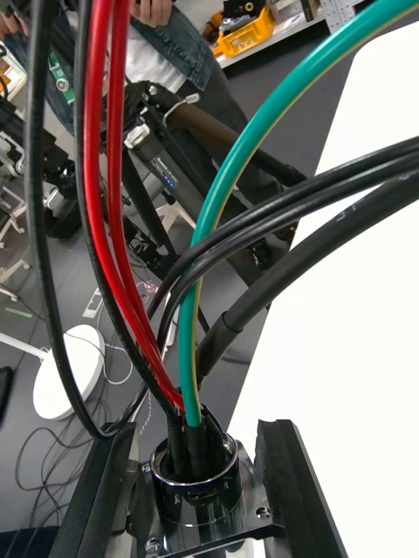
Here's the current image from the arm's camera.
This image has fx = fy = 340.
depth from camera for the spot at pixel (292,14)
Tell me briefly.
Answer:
In camera coordinates, the spot at pixel (292,14) has a depth of 2.252 meters.
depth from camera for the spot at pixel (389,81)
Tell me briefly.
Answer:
In camera coordinates, the spot at pixel (389,81) has a depth of 0.629 meters.
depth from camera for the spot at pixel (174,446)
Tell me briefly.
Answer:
In camera coordinates, the spot at pixel (174,446) has a depth of 0.093 meters.
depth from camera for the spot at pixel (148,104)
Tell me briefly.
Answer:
In camera coordinates, the spot at pixel (148,104) has a depth of 0.621 meters.
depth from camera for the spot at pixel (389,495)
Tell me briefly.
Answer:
In camera coordinates, the spot at pixel (389,495) has a depth of 0.325 meters.
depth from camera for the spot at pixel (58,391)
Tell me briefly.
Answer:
In camera coordinates, the spot at pixel (58,391) has a depth of 1.769 meters.
